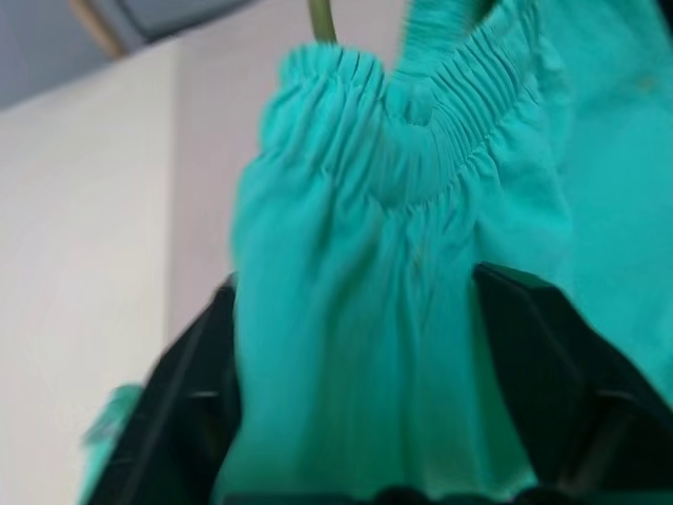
**Question:** How far back from the lens is pixel (529, 248)? Reply in plain English.
**Answer:** Maybe 11.3 cm.

**Question:** Determine whether pixel (372, 235) is located at a distance greater than 3.6 cm from the camera. Answer yes or no.
**Answer:** yes

**Question:** Which of pixel (406, 444) and pixel (191, 235) is at the front, depth-wise? Reply in plain English.
**Answer:** Pixel (406, 444) is closer.

**Question:** whether pixel (191, 166) is farther from the viewer than pixel (340, 100)
Answer yes or no.
**Answer:** yes

**Question:** Tell me the distance from the viewpoint to pixel (420, 244). Reply in plain English.
**Answer:** Roughly 9.3 cm.

